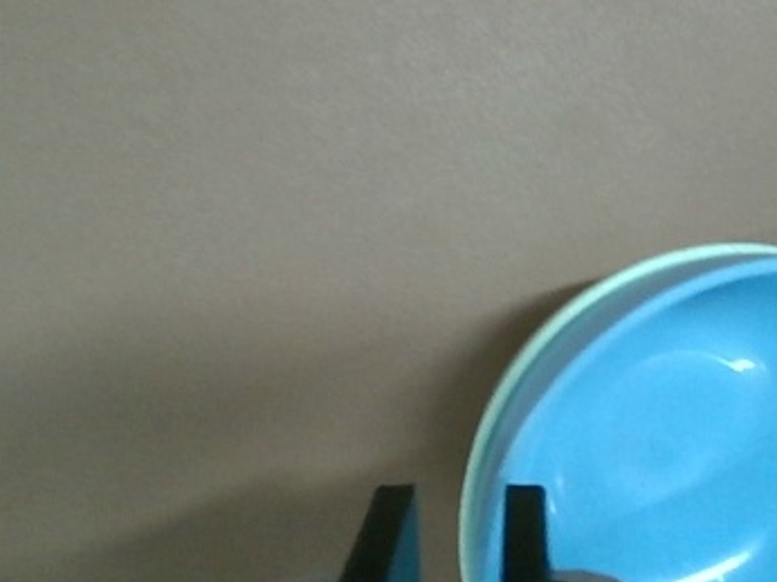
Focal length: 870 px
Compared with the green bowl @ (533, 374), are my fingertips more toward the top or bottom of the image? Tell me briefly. The fingertips are closer to the bottom edge than the green bowl @ (533, 374).
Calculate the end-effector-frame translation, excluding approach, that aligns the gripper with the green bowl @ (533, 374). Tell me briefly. Roughly 1 cm right and 2 cm up.
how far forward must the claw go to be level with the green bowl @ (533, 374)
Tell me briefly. The green bowl @ (533, 374): 4 cm.
